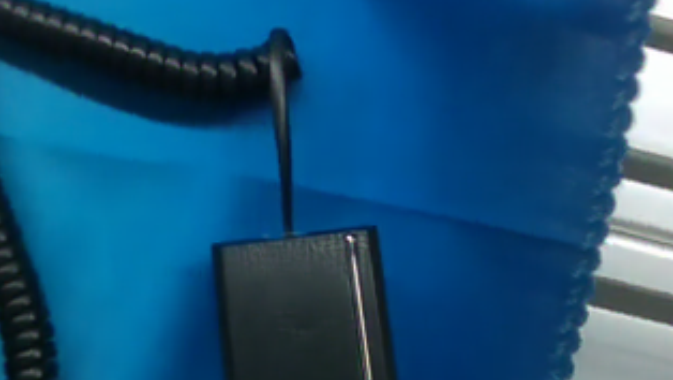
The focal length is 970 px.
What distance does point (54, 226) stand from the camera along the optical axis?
10.87 inches

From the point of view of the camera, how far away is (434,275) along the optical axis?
11.04 inches

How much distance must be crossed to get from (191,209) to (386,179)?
57 millimetres

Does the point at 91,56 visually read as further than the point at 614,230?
No

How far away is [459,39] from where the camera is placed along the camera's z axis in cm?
28.0

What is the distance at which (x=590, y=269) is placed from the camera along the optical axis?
273mm

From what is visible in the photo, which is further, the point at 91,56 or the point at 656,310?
the point at 656,310

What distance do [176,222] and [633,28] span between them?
0.451 ft

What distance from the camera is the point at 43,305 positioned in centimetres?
27.0

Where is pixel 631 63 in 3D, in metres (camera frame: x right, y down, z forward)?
(0.081, -0.034, 0.266)

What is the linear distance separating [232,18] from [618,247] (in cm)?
13.2

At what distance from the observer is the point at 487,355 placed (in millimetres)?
279

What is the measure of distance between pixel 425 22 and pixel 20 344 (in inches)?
5.69

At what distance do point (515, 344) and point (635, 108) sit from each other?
7.9 centimetres

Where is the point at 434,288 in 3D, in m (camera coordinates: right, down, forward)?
(0.028, 0.029, 0.280)

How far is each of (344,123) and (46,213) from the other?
89 millimetres

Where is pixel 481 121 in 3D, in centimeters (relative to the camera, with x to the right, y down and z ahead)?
(4.1, -2.0, 27.8)

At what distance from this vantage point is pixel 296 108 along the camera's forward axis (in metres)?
0.281

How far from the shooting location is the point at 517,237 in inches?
10.97

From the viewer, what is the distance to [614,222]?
289 mm
